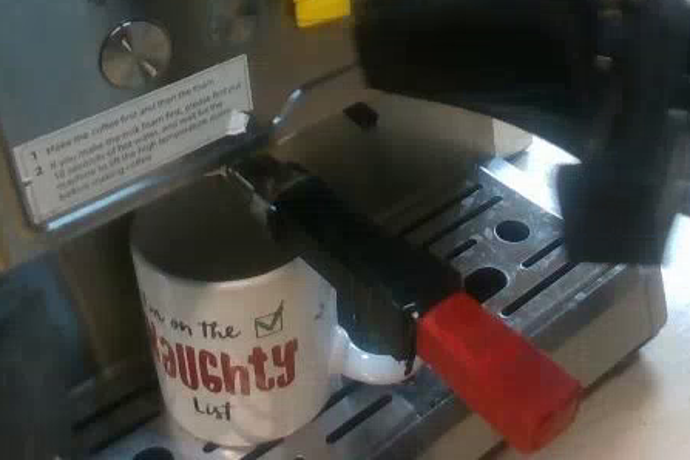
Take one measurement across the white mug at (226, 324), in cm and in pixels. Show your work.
Physical span ≈ 11.4 cm
Edge pixels: (134, 227), (314, 416)
Span in the image = √((314 − 134)² + (416 − 227)²) = 261 px
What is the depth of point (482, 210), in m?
0.522
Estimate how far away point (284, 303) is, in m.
0.359
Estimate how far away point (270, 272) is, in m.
0.349
